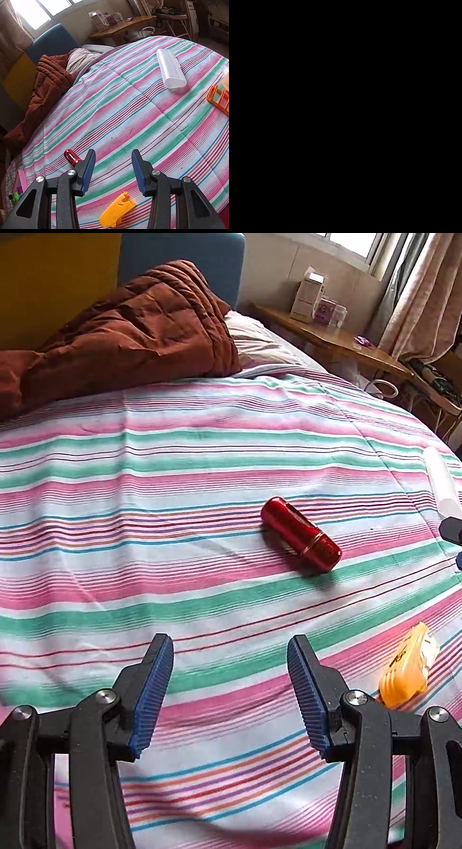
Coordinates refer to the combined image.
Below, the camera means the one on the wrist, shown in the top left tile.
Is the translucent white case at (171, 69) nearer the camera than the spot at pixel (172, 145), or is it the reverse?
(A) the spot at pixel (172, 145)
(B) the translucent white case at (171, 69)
(A) the spot at pixel (172, 145)
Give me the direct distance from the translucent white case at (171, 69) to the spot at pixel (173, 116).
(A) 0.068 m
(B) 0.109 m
(B) 0.109 m
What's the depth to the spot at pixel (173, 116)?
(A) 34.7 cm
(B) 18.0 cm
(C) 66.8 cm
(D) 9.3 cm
(B) 18.0 cm
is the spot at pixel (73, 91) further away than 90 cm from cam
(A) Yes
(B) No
(B) No
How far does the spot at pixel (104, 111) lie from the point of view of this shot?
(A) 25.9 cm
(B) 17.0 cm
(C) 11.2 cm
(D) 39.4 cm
(A) 25.9 cm
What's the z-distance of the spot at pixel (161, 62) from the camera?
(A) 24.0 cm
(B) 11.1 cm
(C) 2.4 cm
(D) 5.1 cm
(A) 24.0 cm
